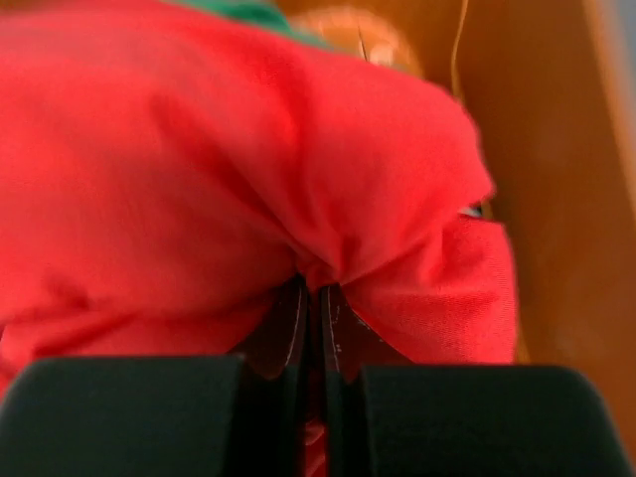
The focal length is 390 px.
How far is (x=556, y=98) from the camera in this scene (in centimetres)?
17.8

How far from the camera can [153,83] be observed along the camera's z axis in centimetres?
11.7

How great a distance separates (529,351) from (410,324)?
0.17 meters

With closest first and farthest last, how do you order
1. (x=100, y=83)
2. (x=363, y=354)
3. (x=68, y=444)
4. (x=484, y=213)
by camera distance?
1. (x=68, y=444)
2. (x=363, y=354)
3. (x=100, y=83)
4. (x=484, y=213)

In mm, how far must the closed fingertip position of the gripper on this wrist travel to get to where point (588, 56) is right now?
147

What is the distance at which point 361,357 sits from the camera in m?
0.08

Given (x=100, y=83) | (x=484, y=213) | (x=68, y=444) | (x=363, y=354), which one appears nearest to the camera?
(x=68, y=444)

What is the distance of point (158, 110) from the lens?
4.60 inches

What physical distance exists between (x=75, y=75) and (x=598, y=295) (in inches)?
9.10

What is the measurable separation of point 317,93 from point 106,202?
0.07 metres

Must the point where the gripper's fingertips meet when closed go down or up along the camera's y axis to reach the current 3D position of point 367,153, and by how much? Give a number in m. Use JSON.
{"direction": "up", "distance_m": 0.045}

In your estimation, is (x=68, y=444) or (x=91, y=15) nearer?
(x=68, y=444)

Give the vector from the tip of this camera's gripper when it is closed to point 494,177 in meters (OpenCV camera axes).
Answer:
(0.112, -0.059, 0.094)

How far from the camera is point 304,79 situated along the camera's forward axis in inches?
4.75

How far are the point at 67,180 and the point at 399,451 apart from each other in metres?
0.12

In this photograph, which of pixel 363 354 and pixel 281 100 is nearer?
pixel 363 354

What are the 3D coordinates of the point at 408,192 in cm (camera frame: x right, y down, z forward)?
(2.8, -1.6, 12.0)

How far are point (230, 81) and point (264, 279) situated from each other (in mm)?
63

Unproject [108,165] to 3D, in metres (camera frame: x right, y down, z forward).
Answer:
(-0.064, -0.024, 0.118)

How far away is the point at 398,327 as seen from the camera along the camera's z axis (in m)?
0.12

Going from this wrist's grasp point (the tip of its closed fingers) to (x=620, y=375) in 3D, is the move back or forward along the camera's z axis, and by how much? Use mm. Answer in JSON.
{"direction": "forward", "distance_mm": 33}

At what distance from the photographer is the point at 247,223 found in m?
0.12

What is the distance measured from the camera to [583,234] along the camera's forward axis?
0.18 m

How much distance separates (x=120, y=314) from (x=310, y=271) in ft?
0.20

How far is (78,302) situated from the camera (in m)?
0.12

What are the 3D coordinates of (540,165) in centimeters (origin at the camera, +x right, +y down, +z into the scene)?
(11.6, -4.1, 20.1)

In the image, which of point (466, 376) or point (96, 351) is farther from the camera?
point (96, 351)
